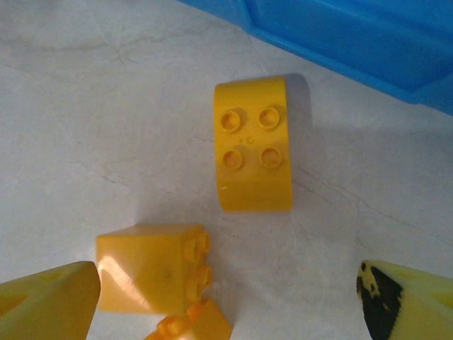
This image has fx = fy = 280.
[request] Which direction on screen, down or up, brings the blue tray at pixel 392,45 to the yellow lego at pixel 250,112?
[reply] Down.
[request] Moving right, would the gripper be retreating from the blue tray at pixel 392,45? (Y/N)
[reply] N.
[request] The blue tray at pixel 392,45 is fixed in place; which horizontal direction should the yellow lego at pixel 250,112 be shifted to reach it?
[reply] Right.
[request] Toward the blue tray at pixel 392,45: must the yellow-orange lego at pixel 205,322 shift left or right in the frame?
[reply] Right.
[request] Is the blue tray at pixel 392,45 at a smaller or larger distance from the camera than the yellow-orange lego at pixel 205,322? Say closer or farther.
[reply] Closer.
